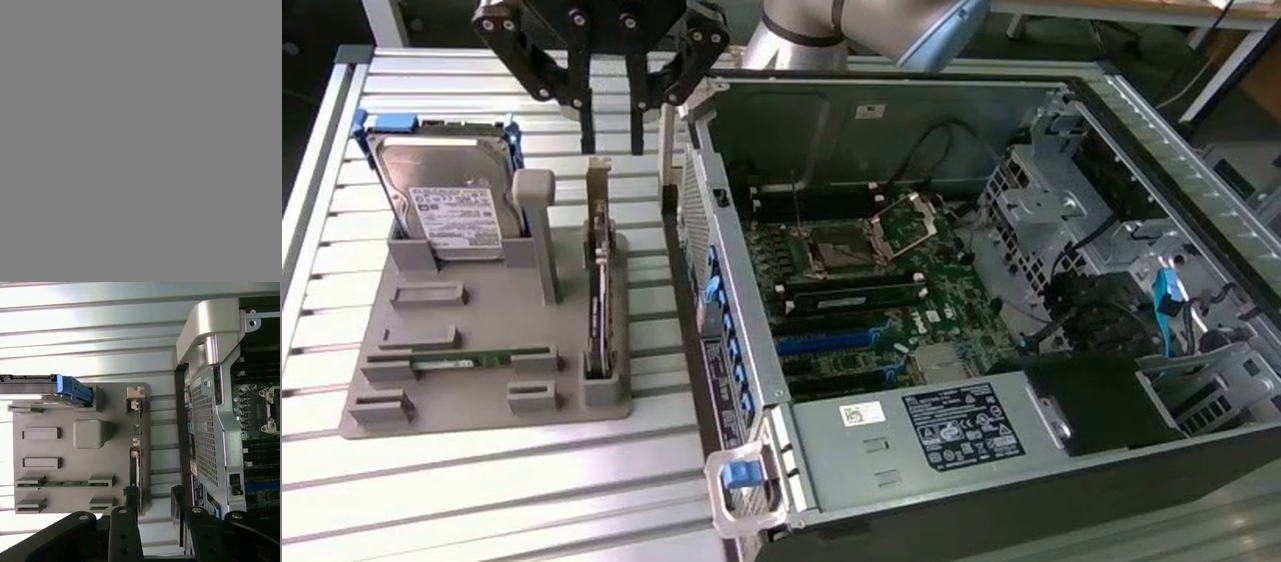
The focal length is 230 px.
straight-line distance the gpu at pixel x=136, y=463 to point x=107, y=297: 274 mm
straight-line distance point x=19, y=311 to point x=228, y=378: 354 mm
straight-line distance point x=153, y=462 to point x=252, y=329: 238 mm
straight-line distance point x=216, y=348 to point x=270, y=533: 166 mm
